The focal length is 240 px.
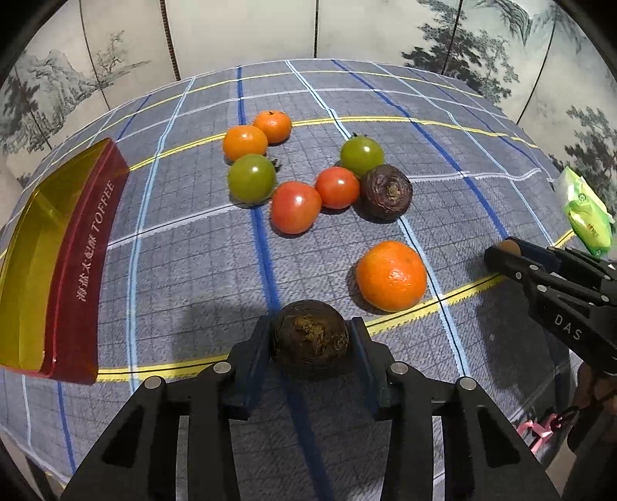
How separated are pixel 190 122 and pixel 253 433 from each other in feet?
1.08

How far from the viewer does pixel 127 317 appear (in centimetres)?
12.5

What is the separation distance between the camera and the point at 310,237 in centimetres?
15.7

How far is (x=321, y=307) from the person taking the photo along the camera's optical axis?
0.365ft

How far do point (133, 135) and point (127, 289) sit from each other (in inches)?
10.38

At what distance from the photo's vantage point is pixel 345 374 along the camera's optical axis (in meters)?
0.11

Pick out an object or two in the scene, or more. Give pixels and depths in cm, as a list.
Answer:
- big orange [391, 276]: 11.1 cm
- dark brown fruit [311, 333]: 10.1 cm

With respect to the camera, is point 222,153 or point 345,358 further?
point 222,153

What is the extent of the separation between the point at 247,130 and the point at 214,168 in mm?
47

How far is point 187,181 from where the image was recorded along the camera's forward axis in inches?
7.26

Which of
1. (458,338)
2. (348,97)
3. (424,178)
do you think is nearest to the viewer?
(458,338)

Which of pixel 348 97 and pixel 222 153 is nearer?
pixel 222 153

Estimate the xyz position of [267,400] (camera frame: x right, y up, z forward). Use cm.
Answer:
(-2.2, -7.4, 10.8)

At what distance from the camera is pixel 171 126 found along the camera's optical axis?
0.788 ft

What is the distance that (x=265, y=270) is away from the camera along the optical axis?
5.68 inches

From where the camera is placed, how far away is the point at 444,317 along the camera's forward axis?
0.13m

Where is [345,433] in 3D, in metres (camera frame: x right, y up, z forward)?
(0.019, -0.091, 0.100)

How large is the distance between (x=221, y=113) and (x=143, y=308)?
251 millimetres
